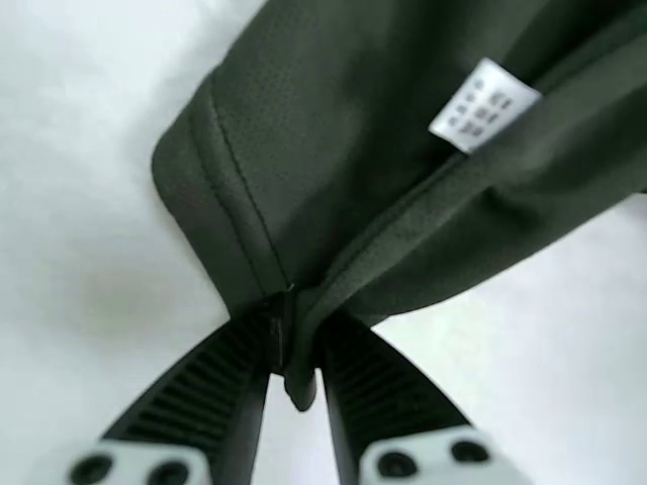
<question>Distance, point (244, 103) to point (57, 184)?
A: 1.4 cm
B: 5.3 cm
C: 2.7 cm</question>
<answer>B: 5.3 cm</answer>
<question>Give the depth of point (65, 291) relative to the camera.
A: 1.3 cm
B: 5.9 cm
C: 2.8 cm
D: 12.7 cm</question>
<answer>D: 12.7 cm</answer>
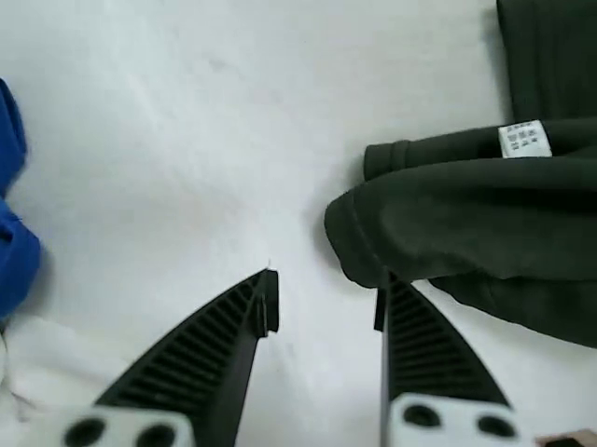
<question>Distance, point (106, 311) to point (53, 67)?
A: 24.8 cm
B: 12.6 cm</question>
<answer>B: 12.6 cm</answer>
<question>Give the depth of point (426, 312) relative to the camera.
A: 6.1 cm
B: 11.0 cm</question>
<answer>B: 11.0 cm</answer>
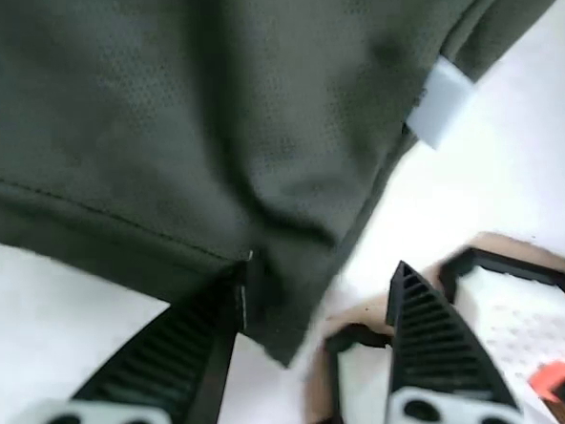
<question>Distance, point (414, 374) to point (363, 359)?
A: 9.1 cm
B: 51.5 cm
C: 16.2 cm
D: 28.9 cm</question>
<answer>A: 9.1 cm</answer>
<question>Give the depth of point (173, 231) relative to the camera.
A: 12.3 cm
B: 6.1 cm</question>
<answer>A: 12.3 cm</answer>
